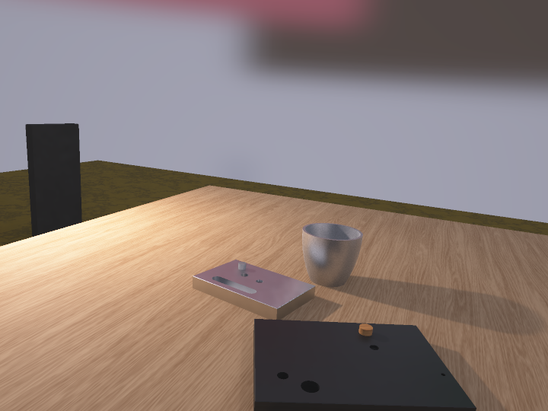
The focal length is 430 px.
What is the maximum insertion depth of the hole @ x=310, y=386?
10 mm.

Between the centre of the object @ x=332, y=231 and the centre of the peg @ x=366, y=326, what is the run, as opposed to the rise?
207 mm.

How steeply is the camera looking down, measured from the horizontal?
13°.

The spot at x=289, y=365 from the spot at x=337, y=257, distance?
254 mm.

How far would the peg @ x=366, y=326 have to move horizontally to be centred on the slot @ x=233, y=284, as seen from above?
207 mm.

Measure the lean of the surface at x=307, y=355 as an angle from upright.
90°.

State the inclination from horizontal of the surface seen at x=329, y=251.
85°.

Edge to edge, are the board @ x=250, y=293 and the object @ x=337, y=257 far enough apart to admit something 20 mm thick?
Yes.

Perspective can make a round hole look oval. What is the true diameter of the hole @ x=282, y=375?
12 mm.

